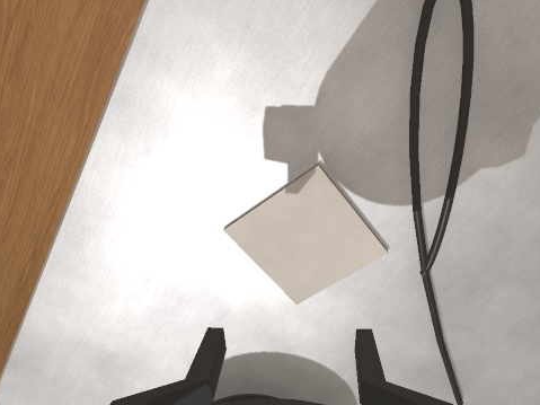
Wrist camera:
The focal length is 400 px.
Which direction and how far sideways to align the fingertips with the tile at (307, 236)? Use a full sentence.
The side-to-side move that centers the gripper on the tile at (307, 236) is 0.4 cm to the right.

Please find the distance between pixel (210, 63) and the gripper's fingertips. Tell me briefly.
Distance from the fingertips to pixel (210, 63): 11.9 cm.

gripper pushed 4 cm where it points... still short of pixel (185, 45)? True or false?
True

L/R offset to pixel (185, 45) from the tips? Use a full sentence.
Centering the tool tip on pixel (185, 45) calls for a sideways translation of 4.6 cm to the left.

